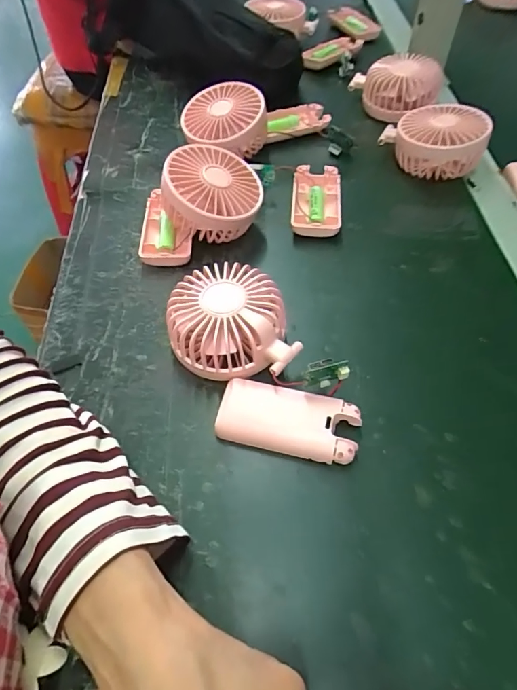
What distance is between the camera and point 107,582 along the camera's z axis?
7.52 inches

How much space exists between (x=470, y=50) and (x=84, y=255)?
34.85 inches

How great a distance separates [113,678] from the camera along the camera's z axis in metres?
0.18

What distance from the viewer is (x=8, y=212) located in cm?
172.2

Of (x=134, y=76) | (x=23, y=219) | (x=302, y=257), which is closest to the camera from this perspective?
(x=302, y=257)

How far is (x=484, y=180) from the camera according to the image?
0.46 meters

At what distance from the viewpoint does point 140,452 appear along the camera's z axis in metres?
0.30

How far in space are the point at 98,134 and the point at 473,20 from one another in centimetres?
72.7

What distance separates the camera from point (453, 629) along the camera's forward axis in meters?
0.24

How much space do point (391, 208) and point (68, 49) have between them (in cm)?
74.3

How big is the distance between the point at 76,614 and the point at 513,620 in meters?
0.23

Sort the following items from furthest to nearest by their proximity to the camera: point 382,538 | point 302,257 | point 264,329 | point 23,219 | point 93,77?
point 23,219 > point 93,77 > point 302,257 > point 264,329 > point 382,538

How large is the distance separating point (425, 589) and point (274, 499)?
9.9cm

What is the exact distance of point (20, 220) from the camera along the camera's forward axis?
67.81 inches

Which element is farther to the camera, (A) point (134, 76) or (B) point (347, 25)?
(B) point (347, 25)

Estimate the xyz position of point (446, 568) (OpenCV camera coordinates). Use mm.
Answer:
(109, 130, 257)

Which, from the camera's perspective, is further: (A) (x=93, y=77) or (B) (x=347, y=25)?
(A) (x=93, y=77)

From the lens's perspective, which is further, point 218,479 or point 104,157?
point 104,157

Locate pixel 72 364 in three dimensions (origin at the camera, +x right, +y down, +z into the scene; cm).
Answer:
(-14.4, 1.5, 34.3)

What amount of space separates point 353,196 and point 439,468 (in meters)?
0.28

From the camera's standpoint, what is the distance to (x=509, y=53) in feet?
2.86

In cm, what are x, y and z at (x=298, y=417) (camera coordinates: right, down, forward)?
(2.7, 4.9, 29.9)

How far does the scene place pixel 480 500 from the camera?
27.9 centimetres
